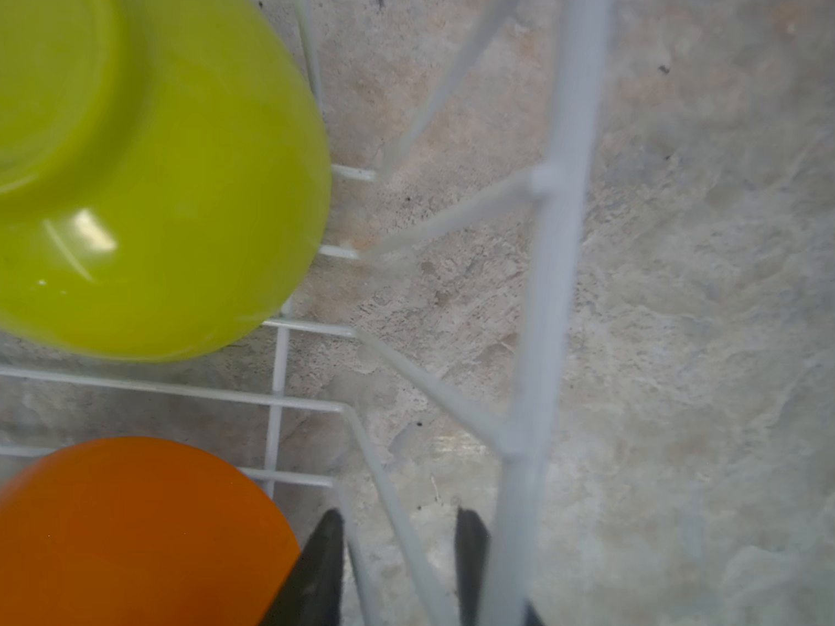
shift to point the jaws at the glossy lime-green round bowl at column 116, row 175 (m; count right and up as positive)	[-0.050, +0.079]
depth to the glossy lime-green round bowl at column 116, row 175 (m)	0.068
